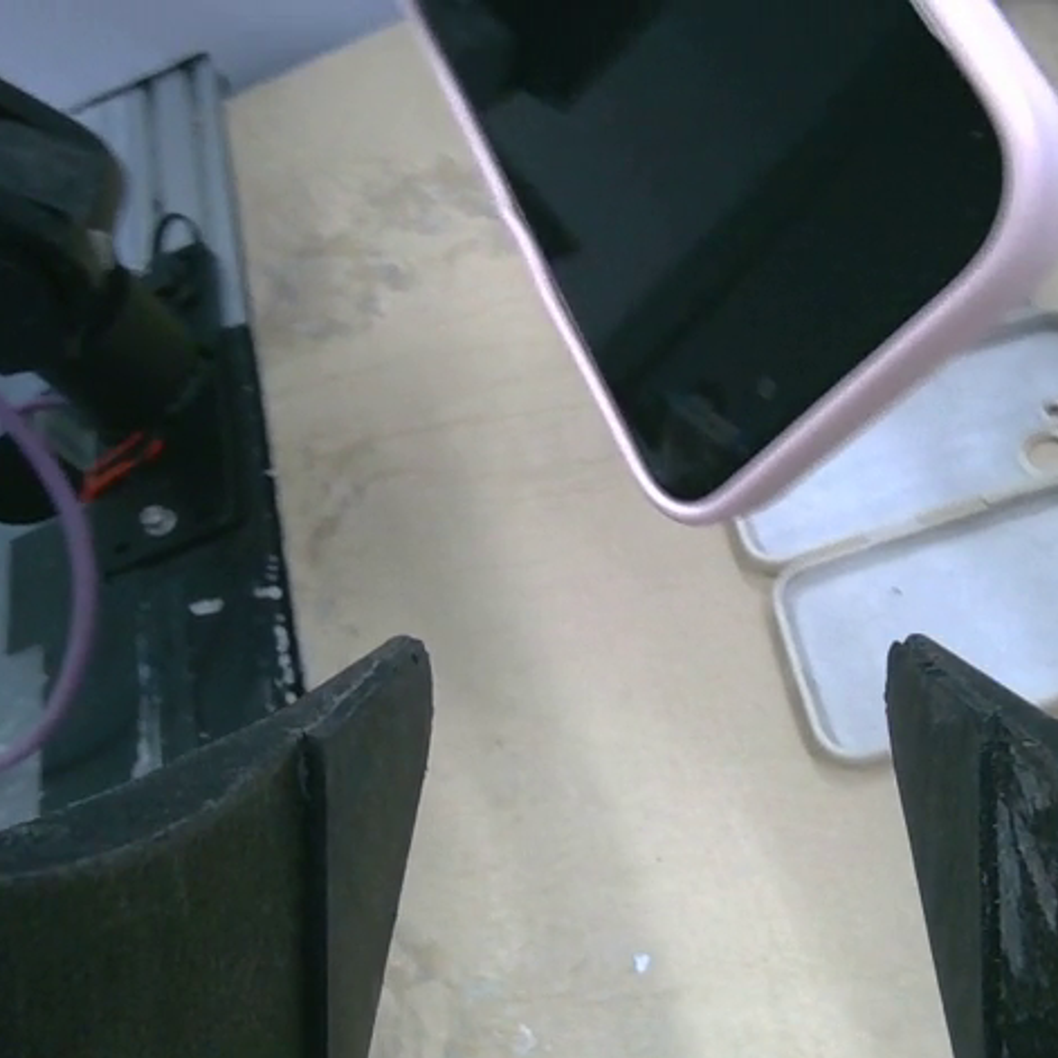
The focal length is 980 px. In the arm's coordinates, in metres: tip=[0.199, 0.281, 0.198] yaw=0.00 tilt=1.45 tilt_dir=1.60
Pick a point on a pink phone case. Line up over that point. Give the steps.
Pink phone case: at (1025, 248)
Spot straight below the gripper: (810, 904)
Gap right in the picture ≈ 0.053 m
Gap up in the picture ≈ 0.010 m
Picture right, in the arm's axes = (cos(yaw), sin(yaw)) = (cos(0.00), sin(0.00)) = (1.000, 0.000)
Picture up, in the arm's axes = (-sin(yaw), cos(yaw)) = (0.000, 1.000)
Move = gap right × picture right + gap up × picture up = 0.053 × (1.000, 0.000) + 0.010 × (0.000, 1.000) = (0.053, 0.010) m
Target = tip + move = (0.199, 0.281) + (0.053, 0.010) = (0.252, 0.291) m
Distance to move = √(0.053² + 0.010²) = 0.054 m
Lined up already (within 0.02 m)? 0.054 ≥ 0.02, so no
